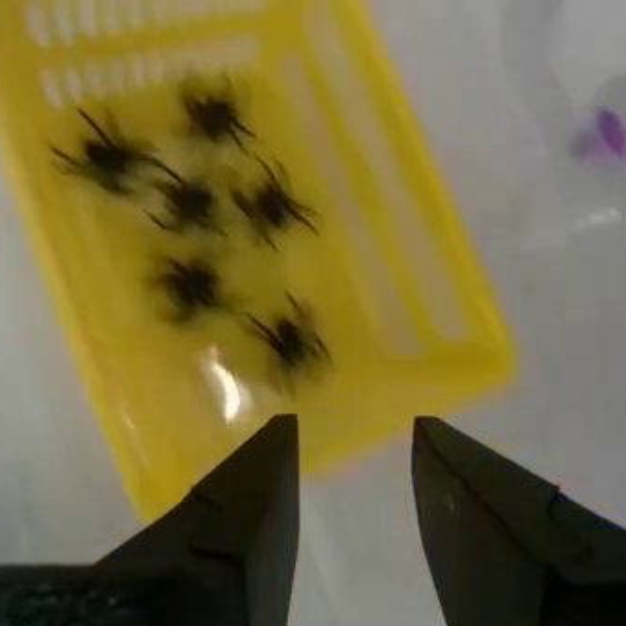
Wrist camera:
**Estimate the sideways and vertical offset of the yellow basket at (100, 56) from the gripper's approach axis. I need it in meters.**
To line the gripper up with the yellow basket at (100, 56) in its own frame, it should move 0.076 m left and 0.075 m up.

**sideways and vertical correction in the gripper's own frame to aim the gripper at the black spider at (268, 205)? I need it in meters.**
The in-plane displacement from the gripper axis to the black spider at (268, 205) amounts to 0.023 m left and 0.027 m up.

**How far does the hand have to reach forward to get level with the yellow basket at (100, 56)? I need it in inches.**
Along where the gripper points, the separation between its tips and the yellow basket at (100, 56) is 4.4 in.

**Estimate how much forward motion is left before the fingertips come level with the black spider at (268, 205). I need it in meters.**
Along where the gripper points, the separation between its tips and the black spider at (268, 205) is 0.122 m.

